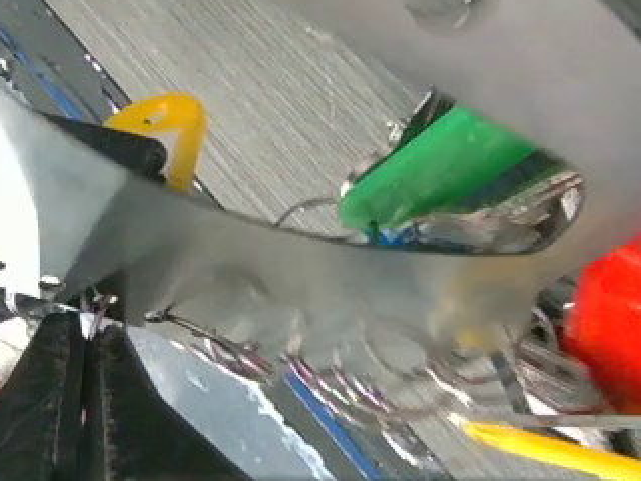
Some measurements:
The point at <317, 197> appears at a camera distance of 228 mm.
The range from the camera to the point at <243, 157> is 248 mm.
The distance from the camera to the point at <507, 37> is 125 mm.
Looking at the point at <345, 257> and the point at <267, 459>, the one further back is the point at <267, 459>.
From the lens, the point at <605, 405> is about 164 mm away.
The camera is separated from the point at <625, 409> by 163 mm.
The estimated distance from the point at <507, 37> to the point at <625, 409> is 73 mm.
